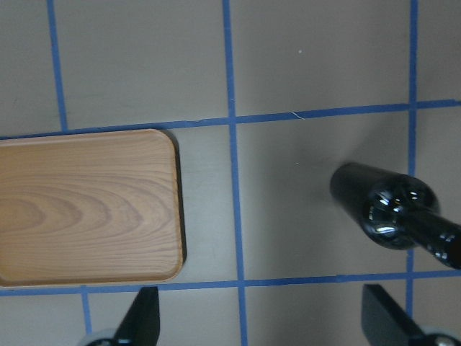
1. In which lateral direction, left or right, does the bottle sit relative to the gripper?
Right.
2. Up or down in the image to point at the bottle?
Up.
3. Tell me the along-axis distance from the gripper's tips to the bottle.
139 millimeters.
